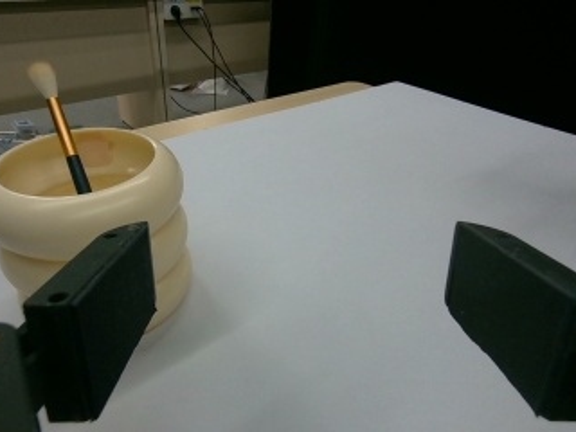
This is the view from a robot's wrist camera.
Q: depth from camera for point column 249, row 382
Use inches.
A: 8.2 inches or so.
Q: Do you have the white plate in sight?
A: No
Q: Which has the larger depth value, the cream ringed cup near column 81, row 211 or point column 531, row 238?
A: Point column 531, row 238 is the more distant one.
